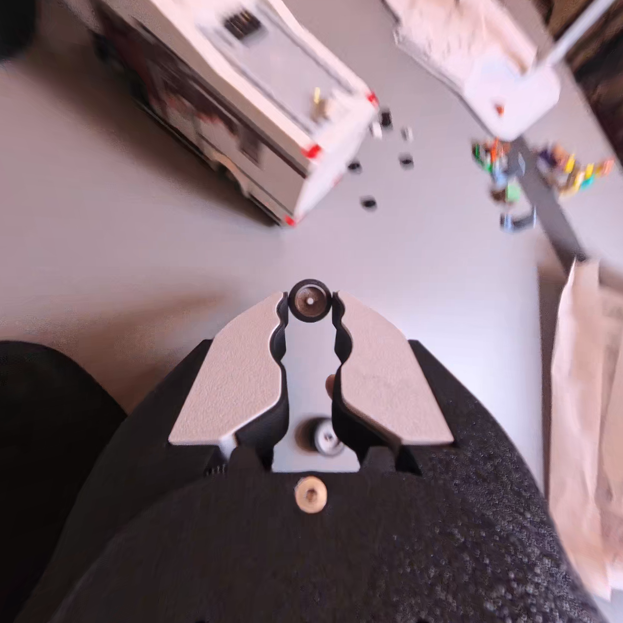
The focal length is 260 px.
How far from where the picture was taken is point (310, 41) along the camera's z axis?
14.1 cm

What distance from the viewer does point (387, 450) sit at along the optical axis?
60 mm

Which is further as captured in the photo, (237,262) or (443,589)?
(237,262)

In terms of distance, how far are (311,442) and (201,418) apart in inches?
5.04

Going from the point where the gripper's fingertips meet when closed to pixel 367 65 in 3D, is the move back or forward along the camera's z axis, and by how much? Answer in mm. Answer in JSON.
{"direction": "forward", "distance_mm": 117}

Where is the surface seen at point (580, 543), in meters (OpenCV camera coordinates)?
(0.204, 0.176, 0.198)

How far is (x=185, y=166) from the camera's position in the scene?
0.632ft

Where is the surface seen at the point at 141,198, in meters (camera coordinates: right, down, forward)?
(-0.117, -0.078, 0.180)

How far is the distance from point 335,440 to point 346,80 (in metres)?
0.212

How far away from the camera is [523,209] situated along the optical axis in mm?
280

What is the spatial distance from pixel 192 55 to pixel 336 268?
14.3cm

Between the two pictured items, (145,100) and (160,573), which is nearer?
(160,573)

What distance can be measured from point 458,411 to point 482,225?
0.840 ft

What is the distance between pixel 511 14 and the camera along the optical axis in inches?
13.68

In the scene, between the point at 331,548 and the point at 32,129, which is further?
the point at 32,129

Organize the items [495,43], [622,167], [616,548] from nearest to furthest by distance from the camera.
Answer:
[616,548] → [495,43] → [622,167]

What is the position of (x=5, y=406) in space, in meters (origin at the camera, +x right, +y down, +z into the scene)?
(-0.147, 0.045, 0.126)

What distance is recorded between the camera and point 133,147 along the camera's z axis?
0.185 metres

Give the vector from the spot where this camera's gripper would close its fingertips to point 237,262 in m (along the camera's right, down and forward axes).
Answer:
(-0.053, -0.027, 0.045)

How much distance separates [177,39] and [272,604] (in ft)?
0.646

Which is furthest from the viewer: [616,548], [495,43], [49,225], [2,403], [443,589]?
[495,43]

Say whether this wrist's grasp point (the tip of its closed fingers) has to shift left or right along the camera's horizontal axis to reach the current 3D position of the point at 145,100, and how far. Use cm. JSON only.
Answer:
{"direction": "left", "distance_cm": 11.4}

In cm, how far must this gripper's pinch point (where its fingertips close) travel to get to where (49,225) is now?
17.0

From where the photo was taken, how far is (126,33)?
140mm

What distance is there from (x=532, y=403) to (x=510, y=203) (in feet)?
0.647

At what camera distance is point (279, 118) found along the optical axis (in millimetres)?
126

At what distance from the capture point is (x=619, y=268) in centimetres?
30.3
